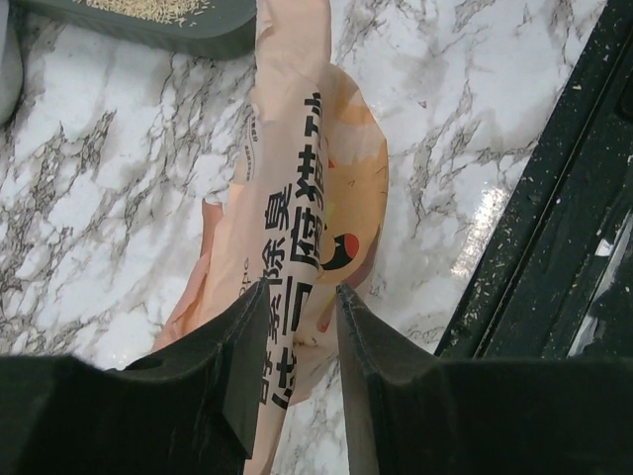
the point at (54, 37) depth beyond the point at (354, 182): 14 cm
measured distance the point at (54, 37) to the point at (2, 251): 23 cm
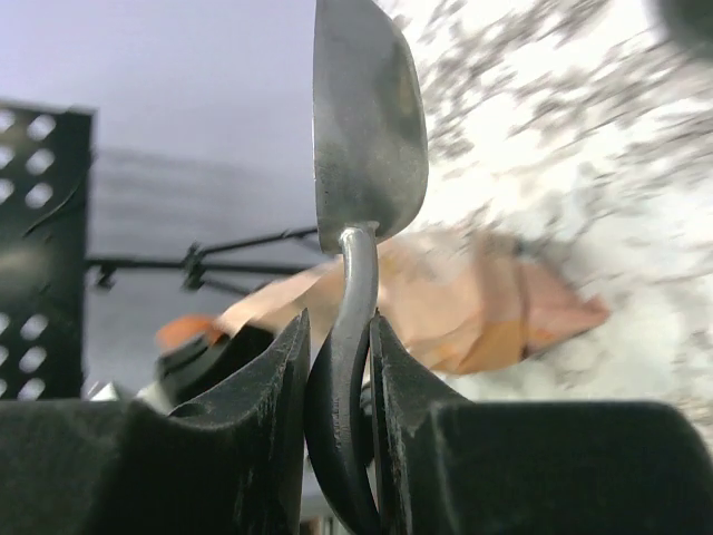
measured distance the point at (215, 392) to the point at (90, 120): 60 cm
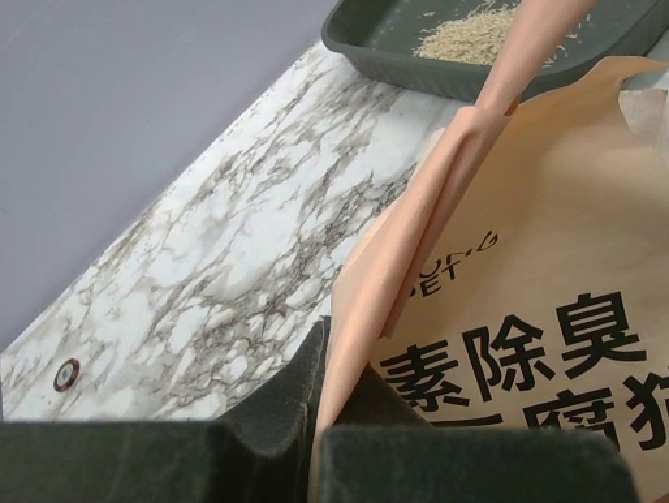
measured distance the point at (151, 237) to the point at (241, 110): 22 cm
